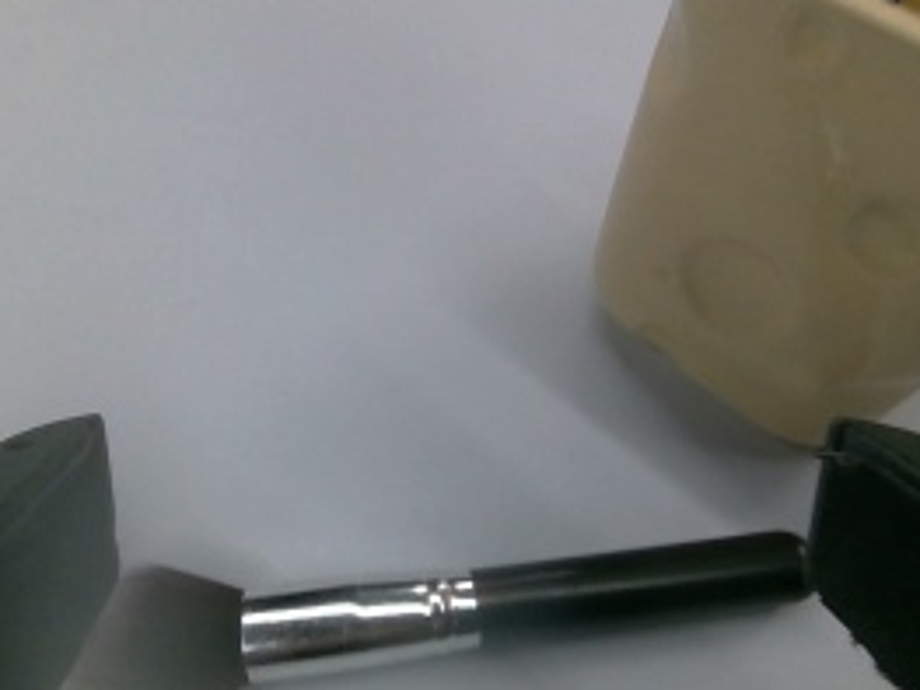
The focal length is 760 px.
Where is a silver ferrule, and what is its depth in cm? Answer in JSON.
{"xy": [348, 628], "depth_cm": 16.2}
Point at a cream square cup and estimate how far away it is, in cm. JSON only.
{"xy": [879, 166], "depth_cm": 12.2}
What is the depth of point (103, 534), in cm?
8.9
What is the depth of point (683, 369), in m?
0.198
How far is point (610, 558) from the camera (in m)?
0.169
